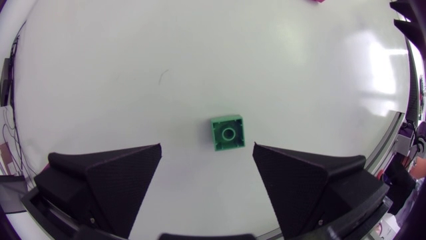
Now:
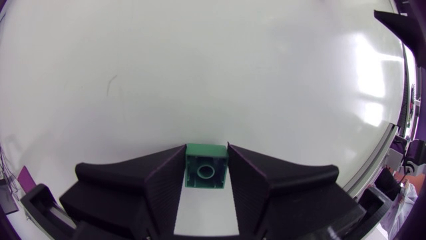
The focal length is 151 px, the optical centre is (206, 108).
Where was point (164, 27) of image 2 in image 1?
[203, 36]
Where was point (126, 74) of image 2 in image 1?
[176, 69]
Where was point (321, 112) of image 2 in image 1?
[324, 96]
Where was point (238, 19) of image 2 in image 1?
[255, 29]
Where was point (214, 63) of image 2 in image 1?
[241, 61]
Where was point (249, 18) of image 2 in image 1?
[262, 28]
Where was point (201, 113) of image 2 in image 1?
[233, 96]
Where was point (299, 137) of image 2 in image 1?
[308, 117]
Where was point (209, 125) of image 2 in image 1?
[239, 105]
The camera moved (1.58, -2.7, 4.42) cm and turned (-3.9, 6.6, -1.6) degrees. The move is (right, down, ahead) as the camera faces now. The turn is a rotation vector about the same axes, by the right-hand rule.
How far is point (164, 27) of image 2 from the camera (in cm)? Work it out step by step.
In image 1: (203, 36)
Lens distortion: too large to triangulate
Estimated depth ≈ 10.5 cm
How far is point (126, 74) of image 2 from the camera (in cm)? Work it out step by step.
In image 1: (176, 69)
Lens distortion: too large to triangulate
Estimated depth ≈ 10.9 cm
